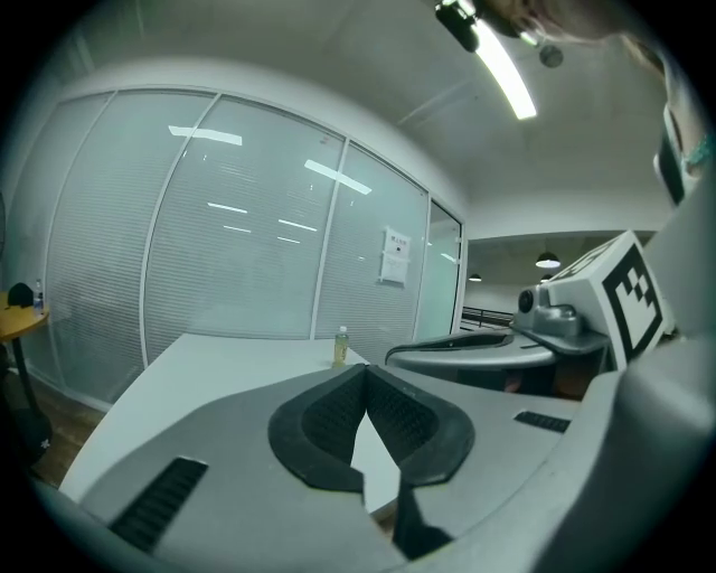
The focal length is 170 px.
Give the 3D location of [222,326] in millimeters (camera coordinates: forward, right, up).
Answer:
(801, -793, -238)

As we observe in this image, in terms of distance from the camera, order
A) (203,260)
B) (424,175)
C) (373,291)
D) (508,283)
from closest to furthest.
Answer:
(203,260), (373,291), (424,175), (508,283)

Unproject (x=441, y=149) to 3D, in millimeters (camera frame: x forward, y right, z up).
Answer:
(1912, 1178, 1964)

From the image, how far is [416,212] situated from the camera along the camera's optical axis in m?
1.633

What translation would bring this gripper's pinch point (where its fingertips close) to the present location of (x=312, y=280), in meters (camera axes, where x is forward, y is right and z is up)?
(0.990, -0.322, 0.084)

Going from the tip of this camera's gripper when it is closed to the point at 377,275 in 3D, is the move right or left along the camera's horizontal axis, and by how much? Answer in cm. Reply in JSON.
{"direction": "right", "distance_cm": 14.0}

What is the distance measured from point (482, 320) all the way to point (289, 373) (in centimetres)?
689.6

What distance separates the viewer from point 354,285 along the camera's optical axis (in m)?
1.277

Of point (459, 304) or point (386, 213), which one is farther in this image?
point (459, 304)

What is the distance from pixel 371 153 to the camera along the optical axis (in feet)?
4.235

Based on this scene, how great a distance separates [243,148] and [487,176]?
10.628 feet

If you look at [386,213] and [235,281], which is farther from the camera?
[386,213]

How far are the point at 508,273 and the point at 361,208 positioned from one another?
6465mm

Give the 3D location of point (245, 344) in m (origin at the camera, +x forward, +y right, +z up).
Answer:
(0.798, -0.628, -0.326)

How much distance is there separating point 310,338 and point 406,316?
0.949m

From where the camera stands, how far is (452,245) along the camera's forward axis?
213.6 cm

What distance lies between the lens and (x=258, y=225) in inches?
35.28

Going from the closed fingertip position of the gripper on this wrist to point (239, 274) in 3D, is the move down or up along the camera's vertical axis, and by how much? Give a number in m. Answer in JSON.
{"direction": "up", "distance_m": 0.112}

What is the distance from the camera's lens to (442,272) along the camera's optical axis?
199.2 centimetres

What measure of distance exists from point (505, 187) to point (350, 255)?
8.507 ft

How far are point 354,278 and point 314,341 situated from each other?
0.540 metres

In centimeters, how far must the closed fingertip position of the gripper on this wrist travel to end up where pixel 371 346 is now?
137.6

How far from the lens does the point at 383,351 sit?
4.817 ft

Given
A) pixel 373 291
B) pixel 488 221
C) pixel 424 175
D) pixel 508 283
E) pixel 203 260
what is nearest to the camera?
pixel 203 260

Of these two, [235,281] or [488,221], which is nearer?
[235,281]

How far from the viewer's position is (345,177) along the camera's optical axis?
118.7 cm

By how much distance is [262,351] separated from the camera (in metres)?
0.763
